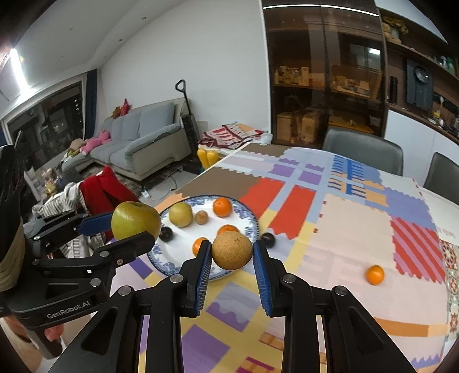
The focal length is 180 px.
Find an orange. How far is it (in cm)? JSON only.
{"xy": [222, 207], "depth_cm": 34.8}
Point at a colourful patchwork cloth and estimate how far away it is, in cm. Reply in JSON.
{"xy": [340, 217], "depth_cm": 33.2}
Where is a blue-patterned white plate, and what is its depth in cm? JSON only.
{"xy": [168, 257], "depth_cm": 28.4}
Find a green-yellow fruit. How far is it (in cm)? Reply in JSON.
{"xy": [131, 218], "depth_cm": 13.5}
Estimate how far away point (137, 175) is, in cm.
172.9
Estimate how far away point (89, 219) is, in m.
0.13
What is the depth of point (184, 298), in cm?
7.0
